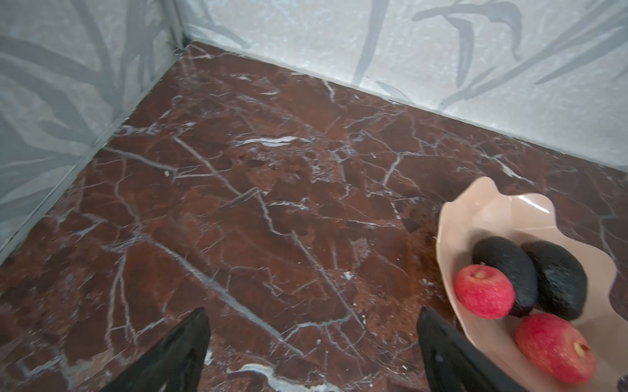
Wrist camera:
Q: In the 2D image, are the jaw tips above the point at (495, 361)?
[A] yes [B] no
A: A
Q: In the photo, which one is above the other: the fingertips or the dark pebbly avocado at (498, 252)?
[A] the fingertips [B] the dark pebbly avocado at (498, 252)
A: B
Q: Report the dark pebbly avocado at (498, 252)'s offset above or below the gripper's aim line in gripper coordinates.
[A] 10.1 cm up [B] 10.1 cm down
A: B
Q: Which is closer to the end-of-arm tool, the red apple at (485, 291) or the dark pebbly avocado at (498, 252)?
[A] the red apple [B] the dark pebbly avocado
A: A
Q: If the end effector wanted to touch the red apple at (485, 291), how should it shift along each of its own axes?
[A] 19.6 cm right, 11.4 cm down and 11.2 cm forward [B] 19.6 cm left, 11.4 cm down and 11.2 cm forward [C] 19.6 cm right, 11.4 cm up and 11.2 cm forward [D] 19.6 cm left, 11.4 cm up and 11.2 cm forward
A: A
